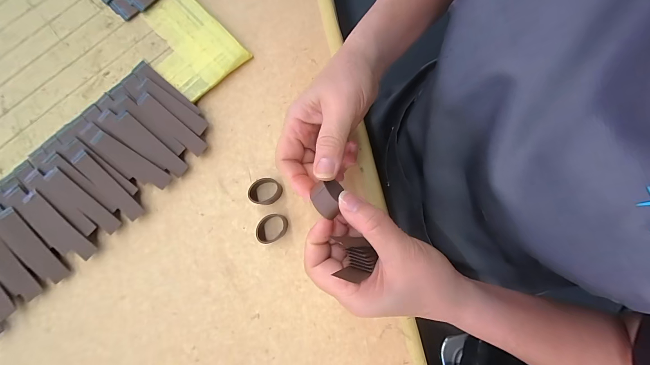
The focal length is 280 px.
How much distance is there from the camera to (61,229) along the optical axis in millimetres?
285

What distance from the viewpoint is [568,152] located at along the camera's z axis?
18.6cm

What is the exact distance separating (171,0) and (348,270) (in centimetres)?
36.3

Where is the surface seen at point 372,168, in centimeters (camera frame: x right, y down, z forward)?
(5.1, -1.6, 30.5)

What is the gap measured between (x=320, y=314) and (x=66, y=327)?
0.253m

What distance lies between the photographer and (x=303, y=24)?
0.334 meters

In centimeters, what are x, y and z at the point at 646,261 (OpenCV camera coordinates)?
(18.2, 4.5, 16.1)

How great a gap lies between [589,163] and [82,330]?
1.471ft

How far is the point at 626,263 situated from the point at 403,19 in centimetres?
24.9

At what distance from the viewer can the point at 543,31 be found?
0.590 feet

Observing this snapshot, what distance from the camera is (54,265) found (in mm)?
283

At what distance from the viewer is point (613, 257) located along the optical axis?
17.4cm

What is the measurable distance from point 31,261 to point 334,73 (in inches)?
13.62

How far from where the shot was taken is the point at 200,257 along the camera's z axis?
0.292m

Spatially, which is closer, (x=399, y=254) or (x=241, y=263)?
(x=399, y=254)

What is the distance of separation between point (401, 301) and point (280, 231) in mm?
139

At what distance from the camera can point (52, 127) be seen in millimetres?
307

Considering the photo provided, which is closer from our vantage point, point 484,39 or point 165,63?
point 484,39

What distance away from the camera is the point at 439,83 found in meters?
0.263

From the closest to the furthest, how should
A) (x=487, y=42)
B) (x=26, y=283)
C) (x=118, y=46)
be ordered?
(x=487, y=42), (x=26, y=283), (x=118, y=46)

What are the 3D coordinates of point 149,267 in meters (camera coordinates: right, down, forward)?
(-0.180, 0.087, 0.291)

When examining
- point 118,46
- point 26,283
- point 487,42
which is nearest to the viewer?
point 487,42

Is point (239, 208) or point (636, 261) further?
point (239, 208)
